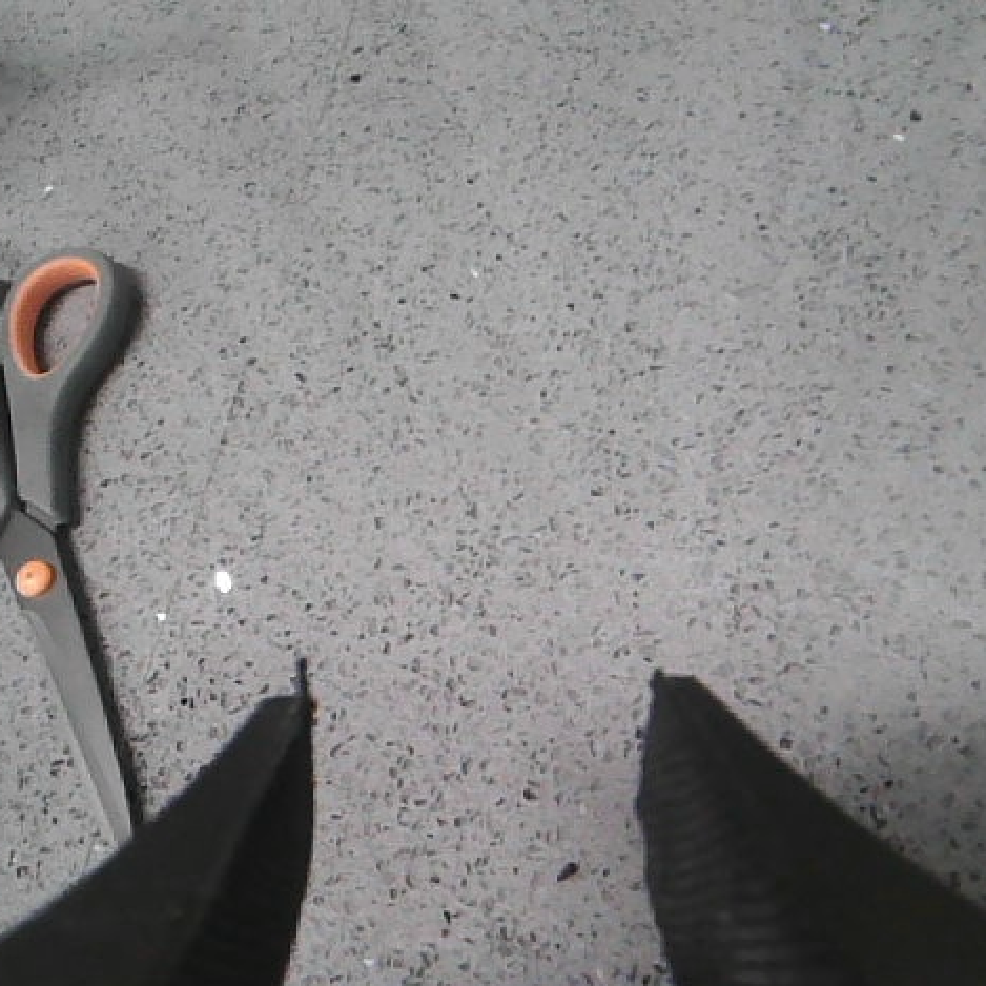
How far ahead, along the approach direction, is the scissors from the gripper fingers?
(A) 11.0 centimetres
(B) 18.4 centimetres
=> B
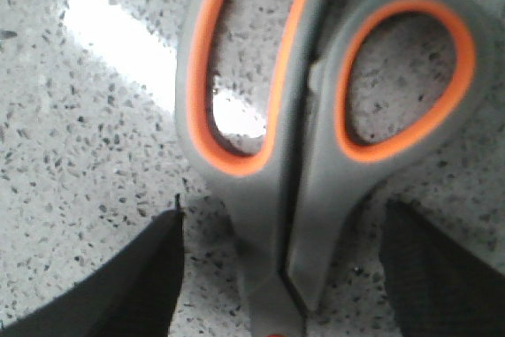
How far ahead, along the approach direction, is the scissors from the gripper fingers?
=> 0.6 centimetres
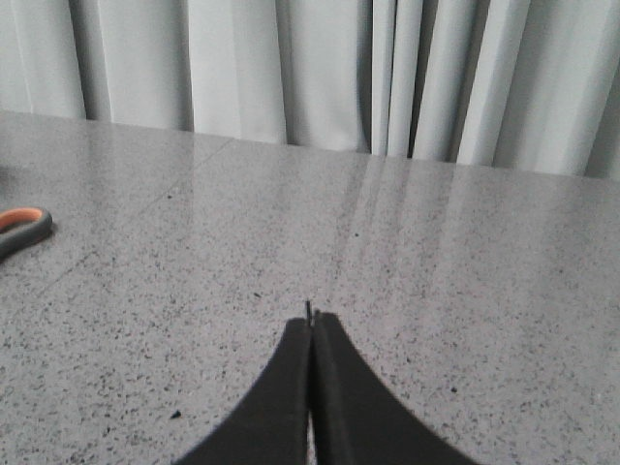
How far ahead, along the approach direction, is the scissors @ x=24, y=225 from the gripper fingers?
(A) 92.2 centimetres
(B) 58.8 centimetres
(C) 24.0 centimetres
(D) 37.6 centimetres
=> C
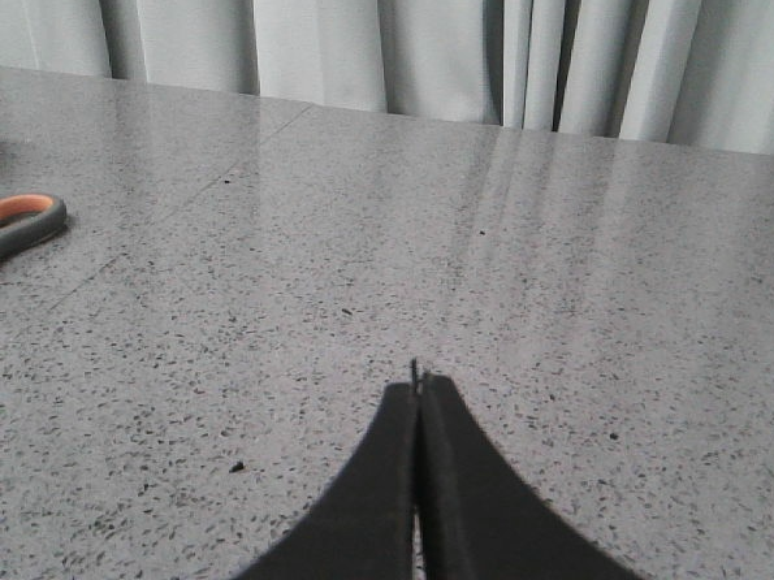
How far ahead, along the approach direction, is the scissors @ x=33, y=219 from the gripper fingers?
(A) 32.7 centimetres
(B) 21.9 centimetres
(C) 14.6 centimetres
(D) 9.8 centimetres
=> B
